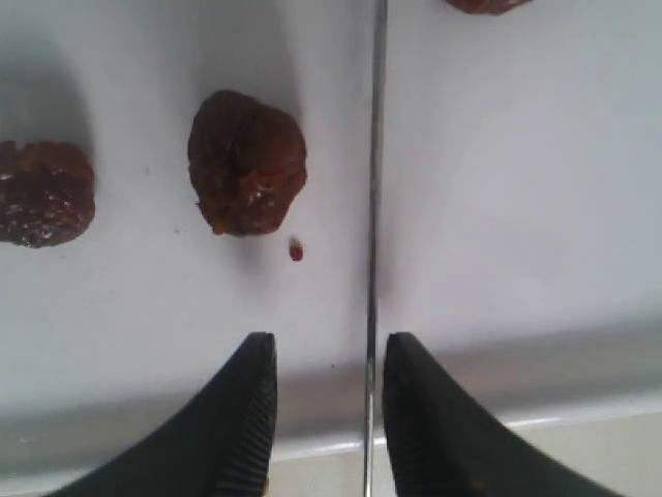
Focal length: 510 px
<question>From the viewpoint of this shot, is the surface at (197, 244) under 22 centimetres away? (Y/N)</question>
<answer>Y</answer>
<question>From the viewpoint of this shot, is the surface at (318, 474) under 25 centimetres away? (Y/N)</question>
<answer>Y</answer>
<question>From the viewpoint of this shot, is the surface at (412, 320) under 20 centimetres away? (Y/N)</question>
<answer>Y</answer>
